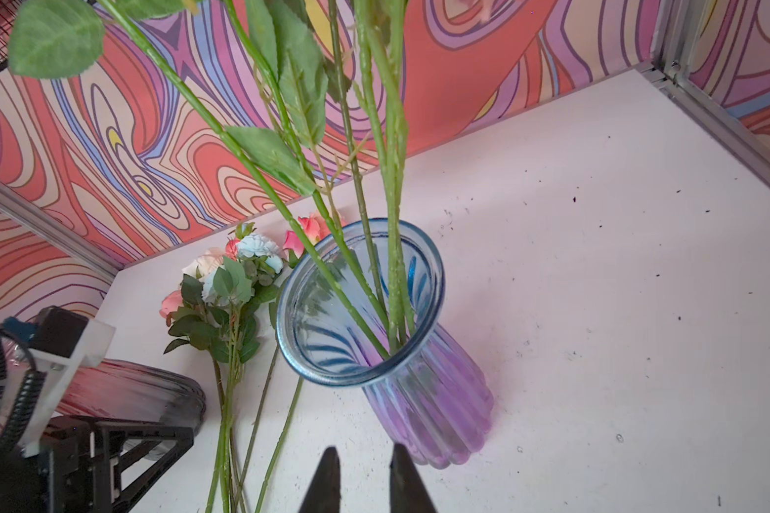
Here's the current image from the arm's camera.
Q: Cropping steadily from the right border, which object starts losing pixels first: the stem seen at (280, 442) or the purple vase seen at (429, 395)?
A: the purple vase
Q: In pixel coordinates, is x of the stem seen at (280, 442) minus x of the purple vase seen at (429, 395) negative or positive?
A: negative
